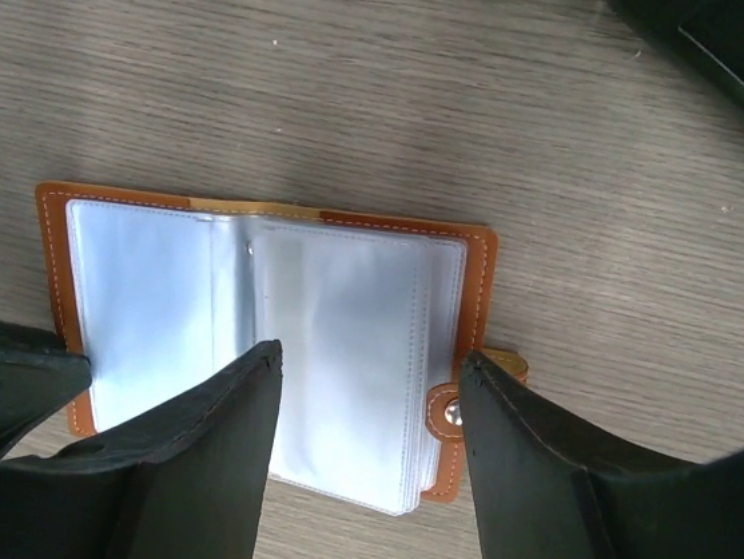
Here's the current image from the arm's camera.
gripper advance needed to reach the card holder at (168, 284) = 3 cm
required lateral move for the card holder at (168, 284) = Left
